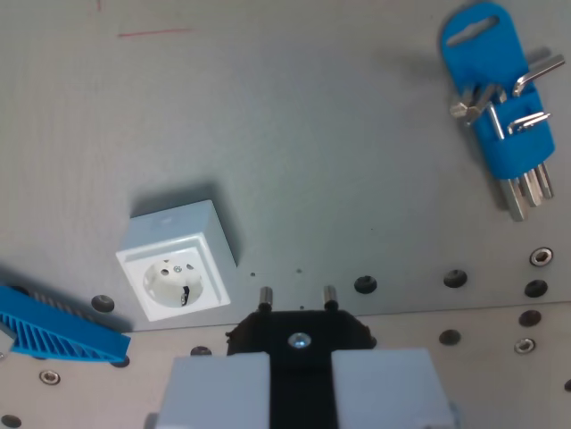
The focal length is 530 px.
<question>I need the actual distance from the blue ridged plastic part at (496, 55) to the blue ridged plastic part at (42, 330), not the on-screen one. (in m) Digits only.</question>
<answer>0.375</answer>
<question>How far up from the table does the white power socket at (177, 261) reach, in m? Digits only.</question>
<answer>0.051</answer>
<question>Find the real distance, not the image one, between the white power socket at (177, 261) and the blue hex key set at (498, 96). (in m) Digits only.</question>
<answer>0.233</answer>
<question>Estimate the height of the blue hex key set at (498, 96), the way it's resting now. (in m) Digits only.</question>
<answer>0.043</answer>
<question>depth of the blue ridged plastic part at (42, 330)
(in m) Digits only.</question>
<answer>0.412</answer>
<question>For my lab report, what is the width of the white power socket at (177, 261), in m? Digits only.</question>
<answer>0.076</answer>
